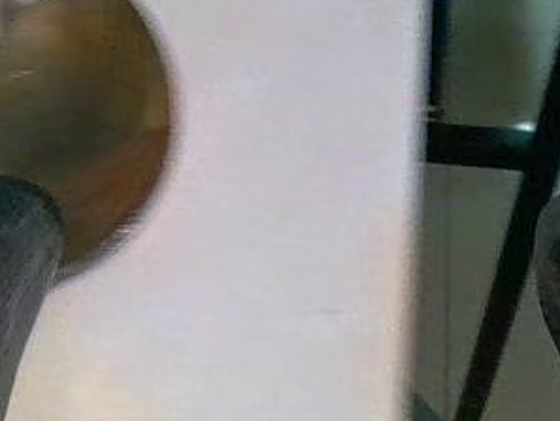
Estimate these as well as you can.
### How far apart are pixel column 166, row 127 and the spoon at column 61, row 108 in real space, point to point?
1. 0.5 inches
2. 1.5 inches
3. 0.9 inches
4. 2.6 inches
3.

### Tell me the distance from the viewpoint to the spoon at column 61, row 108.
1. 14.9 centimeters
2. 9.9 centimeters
1.

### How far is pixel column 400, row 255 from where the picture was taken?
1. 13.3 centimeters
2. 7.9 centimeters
1.

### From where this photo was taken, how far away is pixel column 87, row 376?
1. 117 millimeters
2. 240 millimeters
1.

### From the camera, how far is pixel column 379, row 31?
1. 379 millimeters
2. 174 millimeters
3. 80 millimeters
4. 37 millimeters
2.

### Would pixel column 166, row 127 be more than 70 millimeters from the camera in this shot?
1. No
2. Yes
2.

